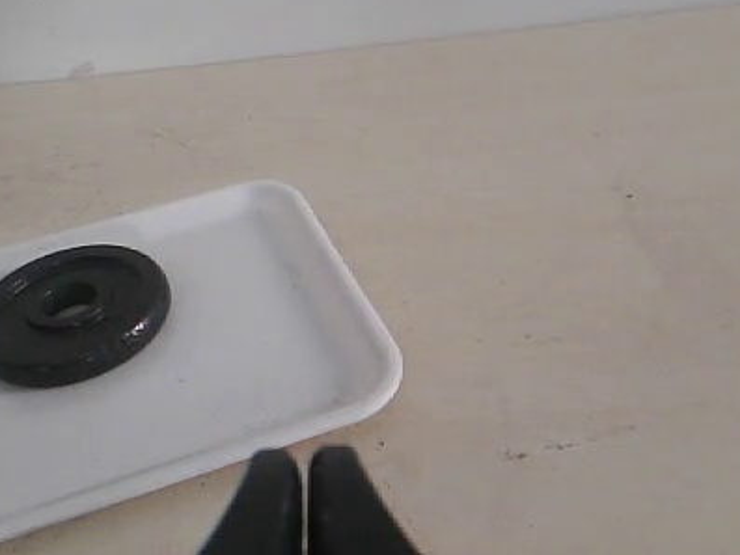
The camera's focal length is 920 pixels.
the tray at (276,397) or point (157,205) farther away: Point (157,205)
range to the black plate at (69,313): 43.5 centimetres
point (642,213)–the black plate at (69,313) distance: 28.4 centimetres
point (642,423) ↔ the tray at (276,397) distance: 14.3 centimetres
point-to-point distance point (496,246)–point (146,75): 33.7 centimetres
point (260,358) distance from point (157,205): 13.7 centimetres
